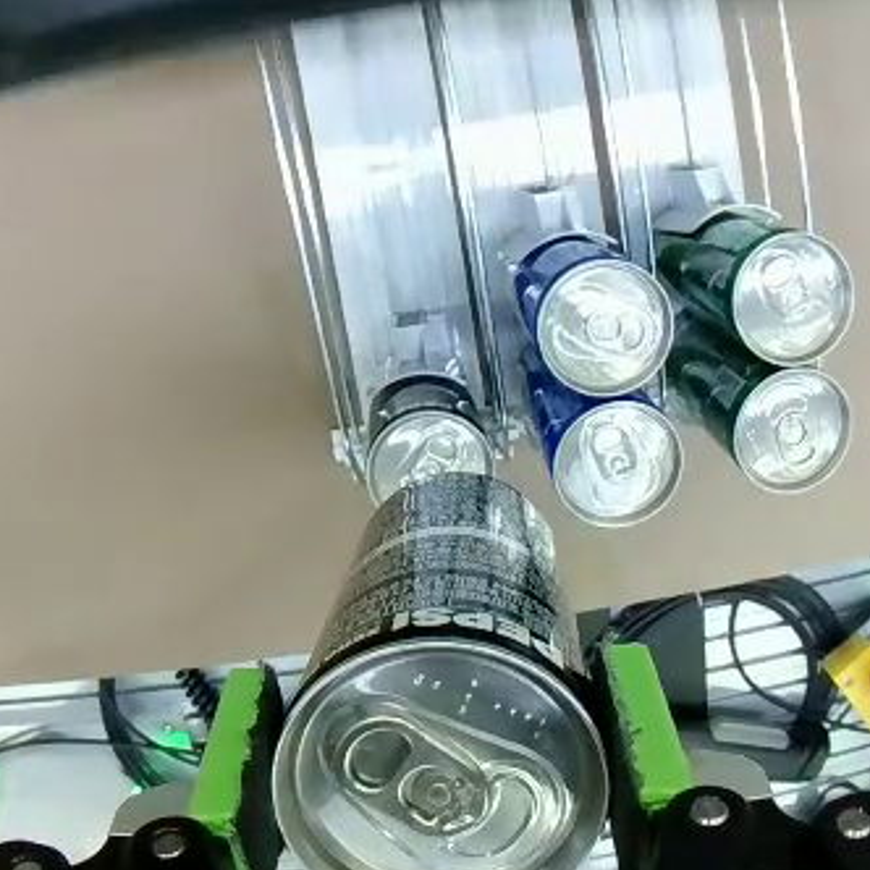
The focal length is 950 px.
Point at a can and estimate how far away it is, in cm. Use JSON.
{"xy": [596, 313], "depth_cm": 34.1}
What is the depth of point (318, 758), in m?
0.13
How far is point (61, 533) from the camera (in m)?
0.53
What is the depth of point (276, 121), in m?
0.46
